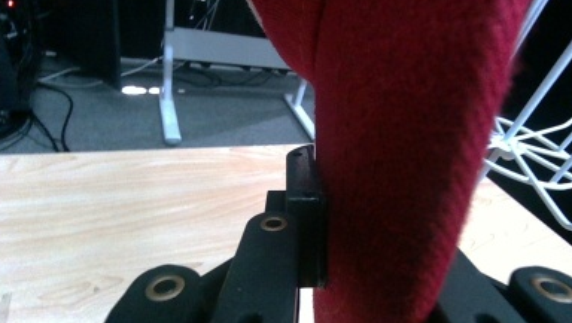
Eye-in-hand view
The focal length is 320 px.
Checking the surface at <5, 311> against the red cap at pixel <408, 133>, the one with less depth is the red cap at pixel <408, 133>.
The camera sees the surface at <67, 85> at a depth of 149.1 cm.
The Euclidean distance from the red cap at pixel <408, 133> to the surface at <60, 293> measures 32.4 cm.
